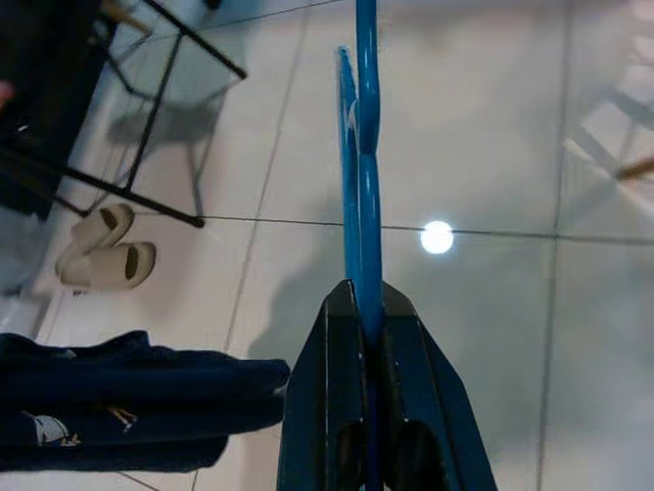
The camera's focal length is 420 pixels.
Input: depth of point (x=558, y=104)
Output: 792 millimetres
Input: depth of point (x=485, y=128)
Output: 831 millimetres
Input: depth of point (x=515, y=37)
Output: 856 millimetres
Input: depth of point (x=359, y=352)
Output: 73 millimetres
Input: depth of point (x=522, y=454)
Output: 654 millimetres
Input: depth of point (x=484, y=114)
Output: 839 millimetres
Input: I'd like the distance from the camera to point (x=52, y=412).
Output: 355 millimetres
